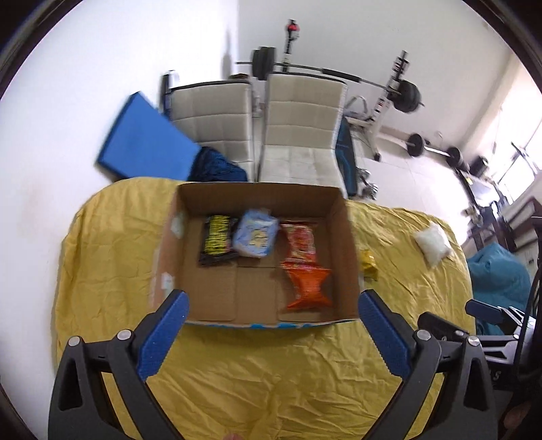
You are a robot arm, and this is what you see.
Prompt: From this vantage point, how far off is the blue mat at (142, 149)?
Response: It's roughly 557 millimetres from the lens.

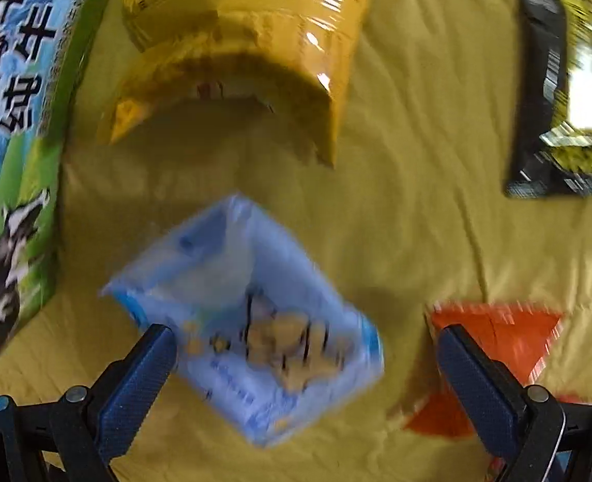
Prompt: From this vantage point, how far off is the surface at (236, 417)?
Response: It's roughly 125 millimetres from the lens.

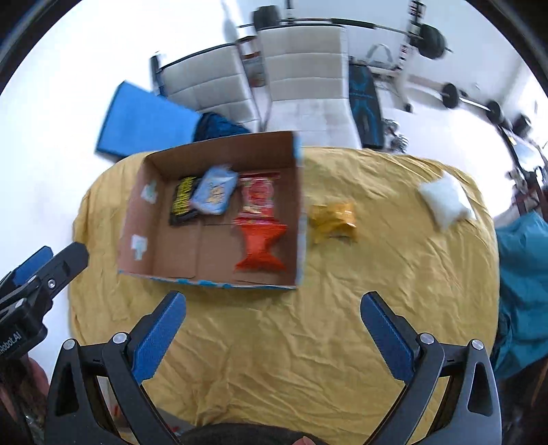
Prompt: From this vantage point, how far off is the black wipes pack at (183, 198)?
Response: It's roughly 414 millimetres from the lens.

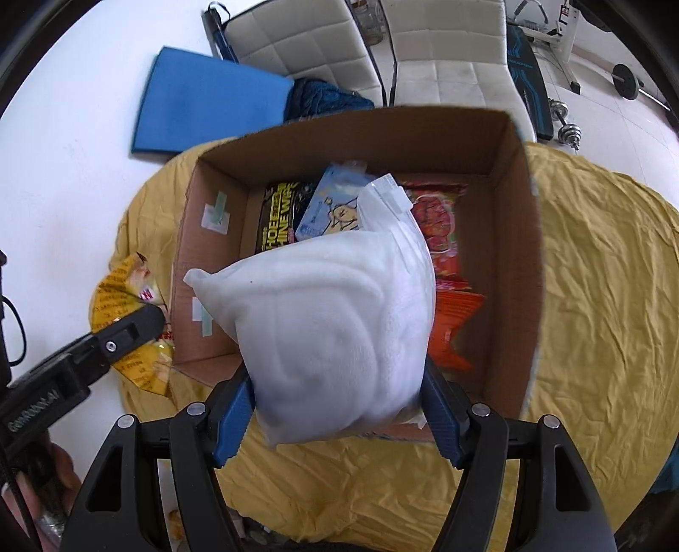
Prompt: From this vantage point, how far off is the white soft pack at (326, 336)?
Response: It's roughly 82 millimetres from the lens.

